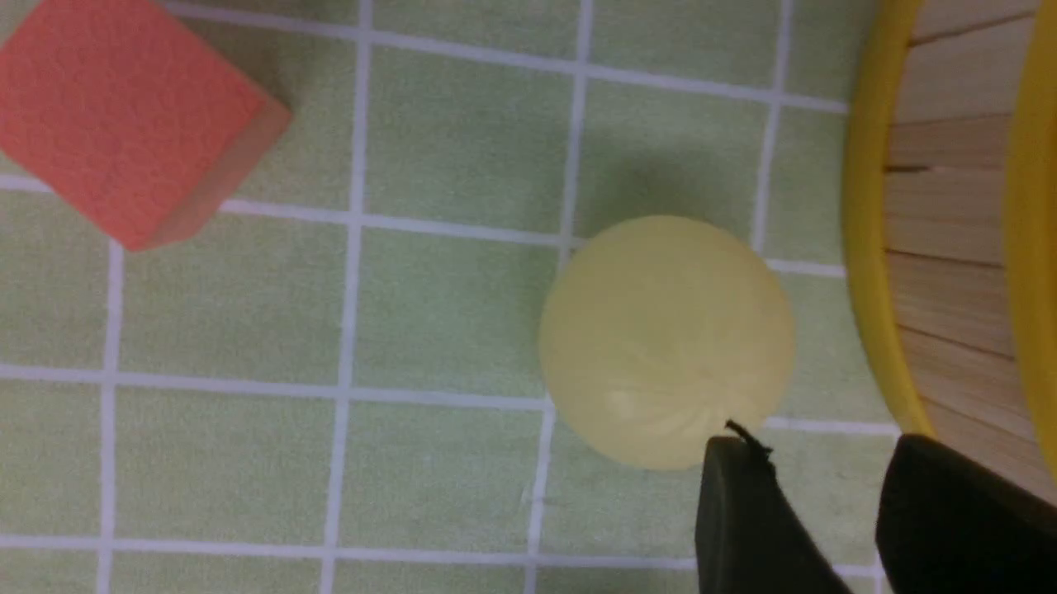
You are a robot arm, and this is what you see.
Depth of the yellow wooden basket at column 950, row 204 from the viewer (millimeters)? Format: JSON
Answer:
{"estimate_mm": 156}
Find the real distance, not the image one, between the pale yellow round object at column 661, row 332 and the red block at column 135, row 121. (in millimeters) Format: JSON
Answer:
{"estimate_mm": 102}
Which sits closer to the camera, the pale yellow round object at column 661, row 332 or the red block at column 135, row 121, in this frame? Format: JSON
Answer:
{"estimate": "red block"}
